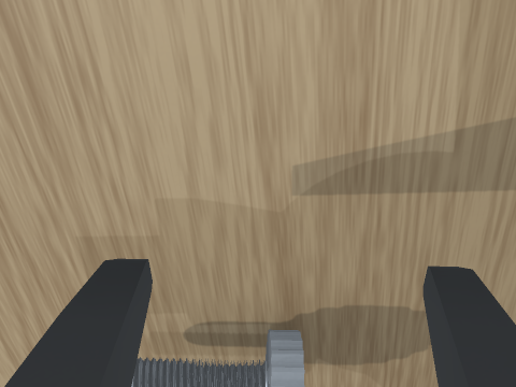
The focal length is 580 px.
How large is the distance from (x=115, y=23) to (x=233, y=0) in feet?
0.07

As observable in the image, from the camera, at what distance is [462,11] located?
0.315ft

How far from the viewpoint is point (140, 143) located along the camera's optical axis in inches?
4.42

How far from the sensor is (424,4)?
0.313 ft

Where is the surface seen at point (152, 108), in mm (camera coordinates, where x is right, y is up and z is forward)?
(-20, 16, 108)

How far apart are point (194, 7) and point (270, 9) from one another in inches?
0.49

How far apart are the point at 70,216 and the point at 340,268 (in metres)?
0.06

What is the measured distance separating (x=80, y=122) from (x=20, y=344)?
0.236 ft

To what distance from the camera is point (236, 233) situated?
0.418 ft

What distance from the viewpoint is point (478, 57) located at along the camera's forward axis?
0.333 feet

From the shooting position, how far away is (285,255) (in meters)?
0.13

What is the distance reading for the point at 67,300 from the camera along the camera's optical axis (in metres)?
0.14

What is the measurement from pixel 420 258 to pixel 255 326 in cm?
4.5

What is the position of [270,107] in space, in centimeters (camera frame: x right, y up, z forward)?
(0.2, 1.6, 10.7)

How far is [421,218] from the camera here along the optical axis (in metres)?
0.12

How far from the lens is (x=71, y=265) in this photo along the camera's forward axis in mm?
133

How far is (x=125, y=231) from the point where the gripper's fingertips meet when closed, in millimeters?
42

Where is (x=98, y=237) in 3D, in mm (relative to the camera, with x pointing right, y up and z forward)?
(-35, -10, 128)

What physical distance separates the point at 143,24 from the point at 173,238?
4.9 centimetres
